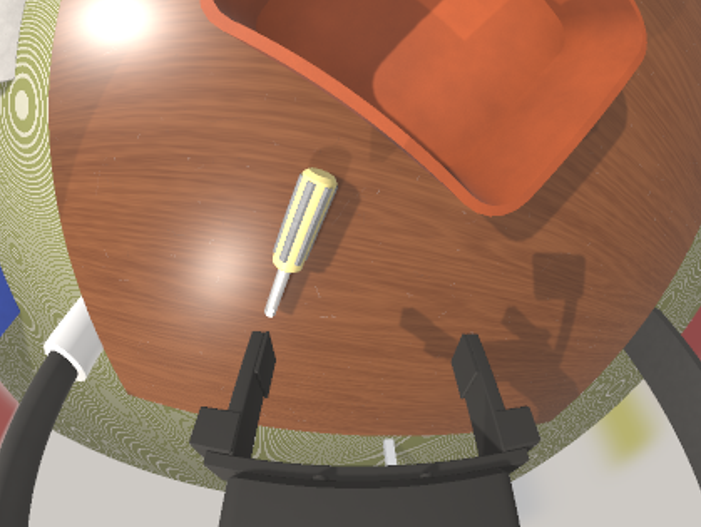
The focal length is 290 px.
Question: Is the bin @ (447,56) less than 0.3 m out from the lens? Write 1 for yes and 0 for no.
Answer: 1

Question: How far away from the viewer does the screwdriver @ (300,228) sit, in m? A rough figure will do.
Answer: 0.19 m

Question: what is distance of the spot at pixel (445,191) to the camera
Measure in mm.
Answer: 205 mm

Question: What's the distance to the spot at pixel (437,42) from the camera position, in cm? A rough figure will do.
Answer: 14 cm

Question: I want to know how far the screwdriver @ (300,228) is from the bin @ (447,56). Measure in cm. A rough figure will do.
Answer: 15 cm

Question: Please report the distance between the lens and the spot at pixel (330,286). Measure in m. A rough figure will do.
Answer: 0.24 m

